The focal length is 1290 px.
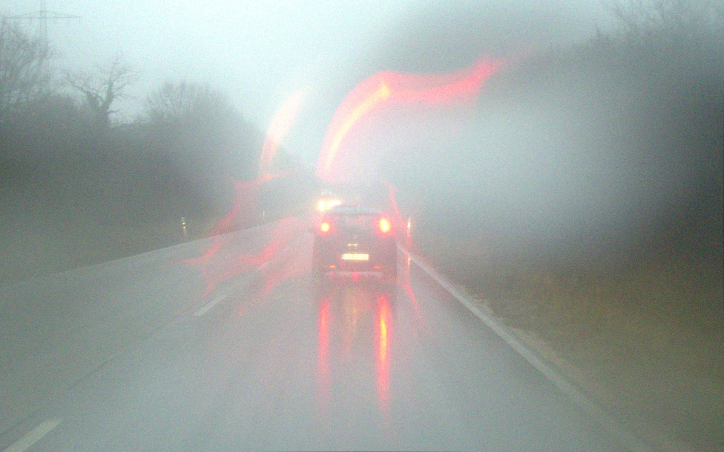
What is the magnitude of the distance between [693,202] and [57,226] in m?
23.4

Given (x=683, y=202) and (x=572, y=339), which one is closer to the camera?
(x=572, y=339)

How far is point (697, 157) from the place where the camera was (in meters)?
24.4

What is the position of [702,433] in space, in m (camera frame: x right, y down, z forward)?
(2.33, 1.43, 8.78)

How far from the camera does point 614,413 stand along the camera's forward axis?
974cm

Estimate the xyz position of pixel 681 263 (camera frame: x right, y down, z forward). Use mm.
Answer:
(6028, 776, 24170)

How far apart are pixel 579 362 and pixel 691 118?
13.3 meters

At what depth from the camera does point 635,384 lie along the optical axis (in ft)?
36.2

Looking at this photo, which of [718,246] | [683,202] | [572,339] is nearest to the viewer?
[572,339]

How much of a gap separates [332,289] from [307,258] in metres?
0.74

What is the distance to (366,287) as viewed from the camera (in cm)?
2430

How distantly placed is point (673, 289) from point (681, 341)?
31.1ft

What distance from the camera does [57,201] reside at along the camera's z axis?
1675 inches

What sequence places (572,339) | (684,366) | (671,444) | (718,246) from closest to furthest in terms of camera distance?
(671,444) → (684,366) → (572,339) → (718,246)

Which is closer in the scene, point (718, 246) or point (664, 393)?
point (664, 393)

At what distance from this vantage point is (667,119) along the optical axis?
1056 inches

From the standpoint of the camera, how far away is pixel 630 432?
28.8ft

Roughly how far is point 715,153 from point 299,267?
812cm

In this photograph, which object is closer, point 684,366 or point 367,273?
point 684,366

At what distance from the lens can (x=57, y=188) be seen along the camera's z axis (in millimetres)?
42276

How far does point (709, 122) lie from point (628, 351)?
1274 cm

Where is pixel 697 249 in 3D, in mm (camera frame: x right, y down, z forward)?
(6197, 511, 23702)

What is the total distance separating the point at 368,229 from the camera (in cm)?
2434
